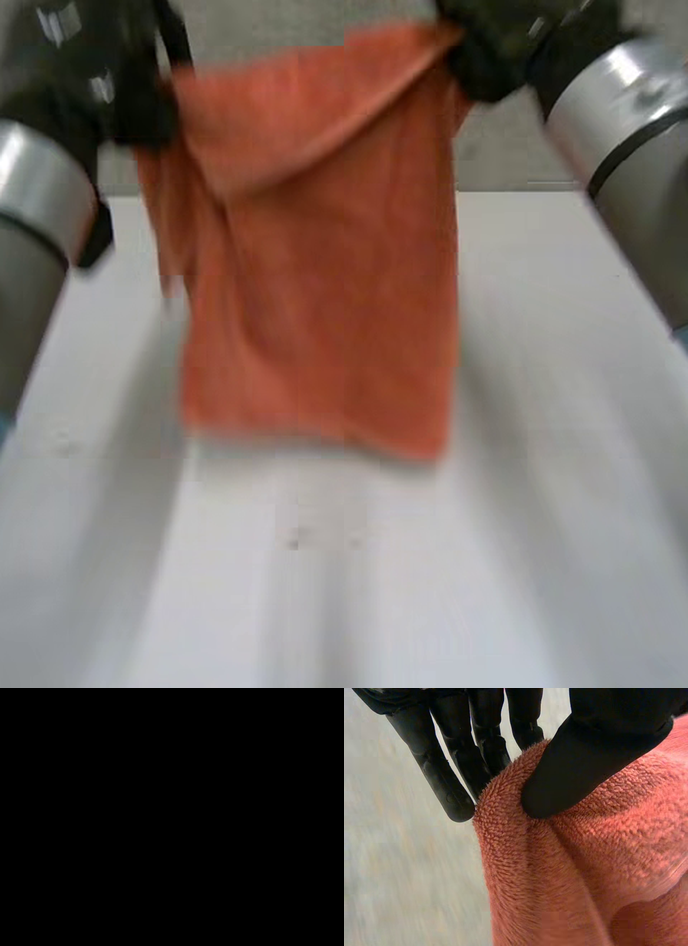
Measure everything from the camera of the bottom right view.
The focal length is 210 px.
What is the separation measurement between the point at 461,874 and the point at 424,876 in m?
0.101

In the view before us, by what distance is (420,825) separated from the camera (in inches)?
24.18

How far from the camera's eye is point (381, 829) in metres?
0.591

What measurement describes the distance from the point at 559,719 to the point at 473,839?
51.8 cm

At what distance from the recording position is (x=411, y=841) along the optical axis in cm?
60.0

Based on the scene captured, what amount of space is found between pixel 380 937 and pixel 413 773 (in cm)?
45.7

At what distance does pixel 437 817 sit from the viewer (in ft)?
2.060

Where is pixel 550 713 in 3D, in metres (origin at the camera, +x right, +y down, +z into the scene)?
(0.121, -0.377, 0.754)

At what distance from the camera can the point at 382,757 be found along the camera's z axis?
2.059ft

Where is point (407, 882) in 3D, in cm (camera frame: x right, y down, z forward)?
(-30.0, 17.5, 57.8)

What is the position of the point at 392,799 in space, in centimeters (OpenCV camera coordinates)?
(-36.3, -5.8, 61.2)

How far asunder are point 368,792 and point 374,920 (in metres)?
0.349

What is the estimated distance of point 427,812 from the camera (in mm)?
625

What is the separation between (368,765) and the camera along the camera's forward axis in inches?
24.21

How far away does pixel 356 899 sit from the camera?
54.6 centimetres

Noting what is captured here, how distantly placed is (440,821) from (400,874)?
181 millimetres

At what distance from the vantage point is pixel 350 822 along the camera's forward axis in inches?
22.75

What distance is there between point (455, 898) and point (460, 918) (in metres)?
0.056

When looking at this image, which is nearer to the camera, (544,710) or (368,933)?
(368,933)
